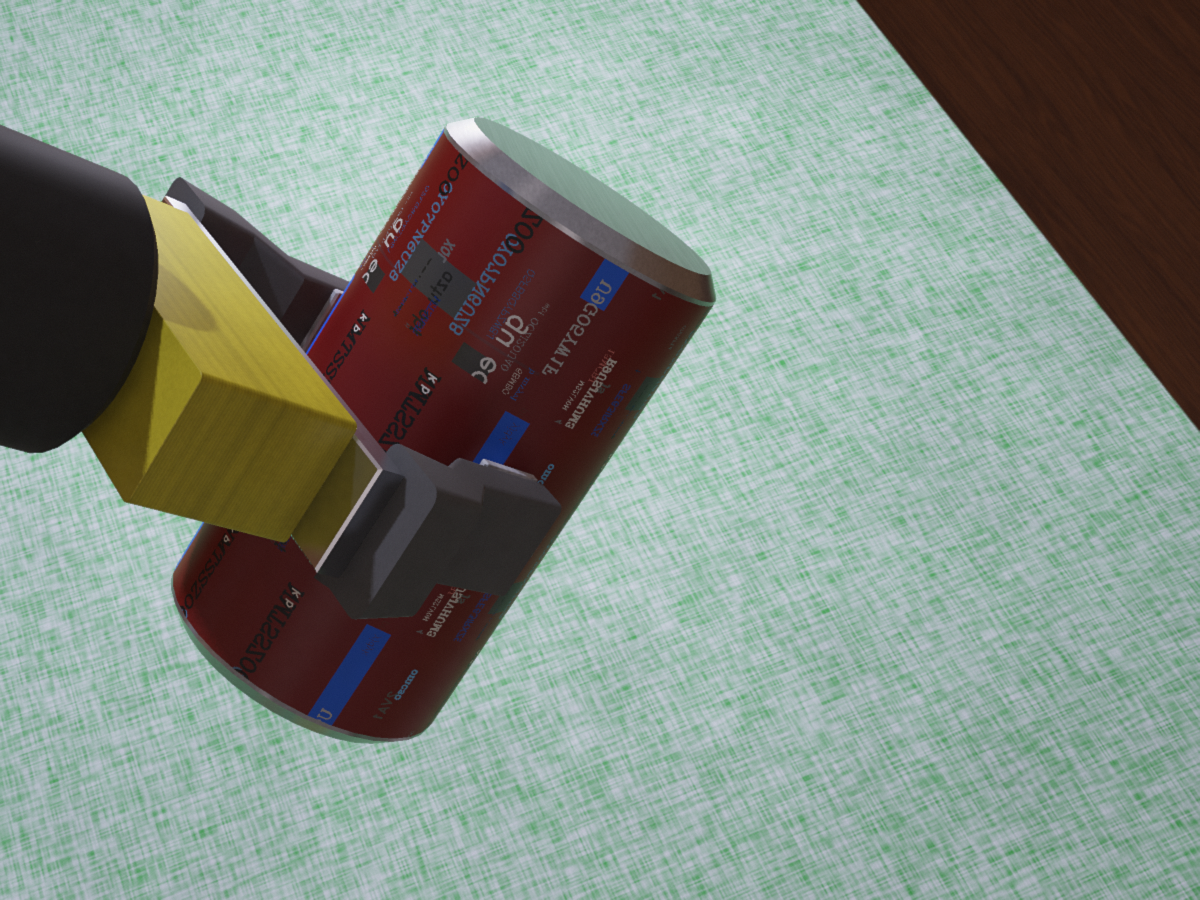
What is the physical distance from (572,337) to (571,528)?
0.43m

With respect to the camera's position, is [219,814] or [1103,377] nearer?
[219,814]

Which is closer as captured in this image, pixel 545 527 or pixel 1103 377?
pixel 545 527

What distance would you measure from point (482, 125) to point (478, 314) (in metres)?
0.04

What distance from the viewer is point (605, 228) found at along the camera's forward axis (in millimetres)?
334

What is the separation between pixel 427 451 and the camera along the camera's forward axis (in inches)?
13.47

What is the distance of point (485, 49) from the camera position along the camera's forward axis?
953 mm

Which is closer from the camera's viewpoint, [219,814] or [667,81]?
[219,814]

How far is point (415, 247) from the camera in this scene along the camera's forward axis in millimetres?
343

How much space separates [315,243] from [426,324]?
1.781 ft

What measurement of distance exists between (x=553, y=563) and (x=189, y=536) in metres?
0.16

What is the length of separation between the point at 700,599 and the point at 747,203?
236 millimetres

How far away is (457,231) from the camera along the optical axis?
337 mm

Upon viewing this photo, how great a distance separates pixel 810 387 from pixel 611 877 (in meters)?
0.26

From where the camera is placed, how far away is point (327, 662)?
1.164 feet

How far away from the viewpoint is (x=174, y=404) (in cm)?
28.6

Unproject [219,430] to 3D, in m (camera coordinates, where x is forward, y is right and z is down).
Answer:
(0.290, -0.063, -0.003)

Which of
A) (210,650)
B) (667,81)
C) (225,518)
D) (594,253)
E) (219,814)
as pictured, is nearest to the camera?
(225,518)

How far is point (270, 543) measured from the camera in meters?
0.35

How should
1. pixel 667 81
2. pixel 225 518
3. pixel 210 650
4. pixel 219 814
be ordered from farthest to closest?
1. pixel 667 81
2. pixel 219 814
3. pixel 210 650
4. pixel 225 518

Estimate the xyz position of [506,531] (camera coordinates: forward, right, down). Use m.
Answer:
(0.334, -0.018, 0.016)

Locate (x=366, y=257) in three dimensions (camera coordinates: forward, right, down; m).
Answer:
(0.359, -0.048, -0.039)

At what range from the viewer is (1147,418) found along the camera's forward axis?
803mm
